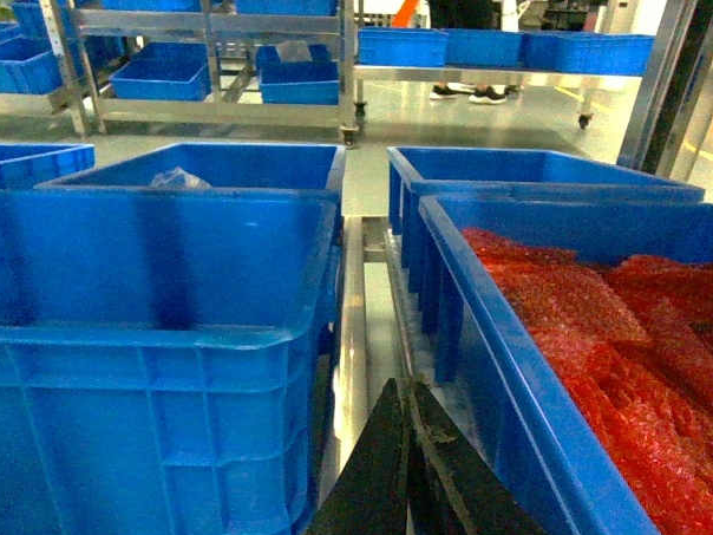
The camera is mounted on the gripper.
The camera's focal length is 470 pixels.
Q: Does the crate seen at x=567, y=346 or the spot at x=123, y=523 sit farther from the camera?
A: the crate seen at x=567, y=346
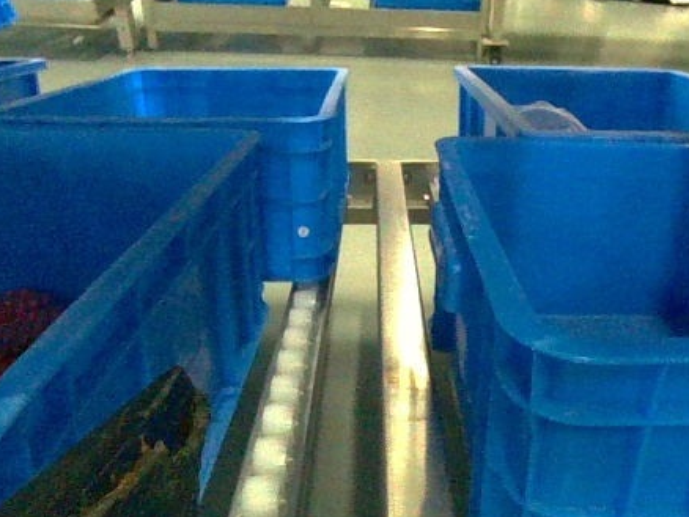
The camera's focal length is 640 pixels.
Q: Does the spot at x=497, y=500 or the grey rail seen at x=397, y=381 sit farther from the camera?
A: the grey rail seen at x=397, y=381
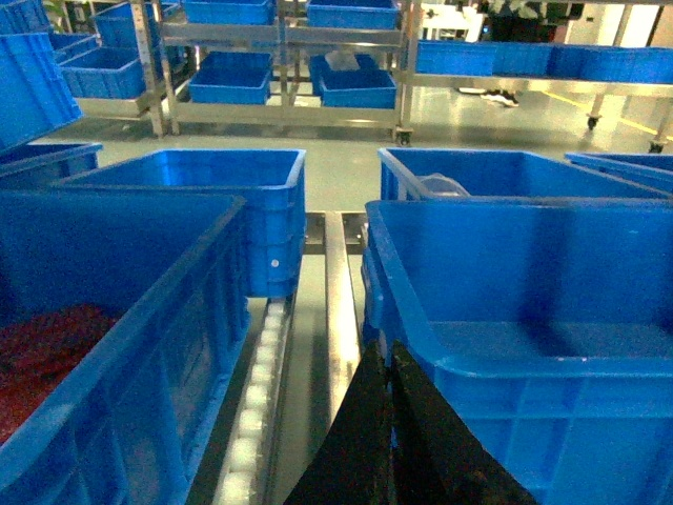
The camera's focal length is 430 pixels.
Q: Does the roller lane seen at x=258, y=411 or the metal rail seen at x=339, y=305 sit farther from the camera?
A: the metal rail
